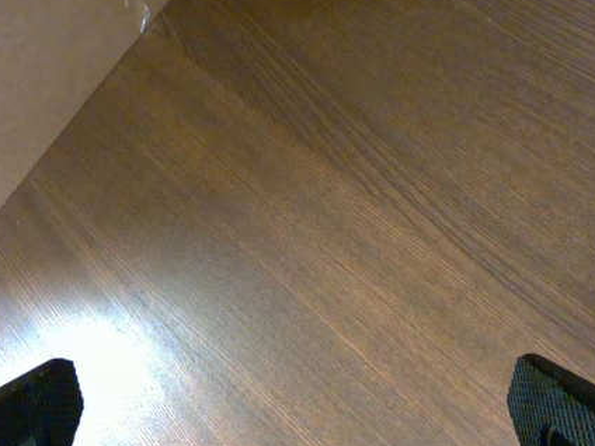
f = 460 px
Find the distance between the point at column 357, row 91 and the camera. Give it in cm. About 39 cm from the camera.
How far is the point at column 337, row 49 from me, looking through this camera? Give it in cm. About 40 cm.
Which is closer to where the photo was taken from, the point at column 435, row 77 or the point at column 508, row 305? The point at column 508, row 305 sits closer.
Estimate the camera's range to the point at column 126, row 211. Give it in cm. I'd say 43 cm.
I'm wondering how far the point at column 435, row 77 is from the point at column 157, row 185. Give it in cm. They're about 26 cm apart.
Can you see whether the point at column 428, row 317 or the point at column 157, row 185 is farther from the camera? The point at column 157, row 185 is further.
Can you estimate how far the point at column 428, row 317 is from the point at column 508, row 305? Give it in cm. roughly 6 cm
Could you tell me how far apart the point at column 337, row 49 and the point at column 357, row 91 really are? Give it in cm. Around 5 cm, point to point.
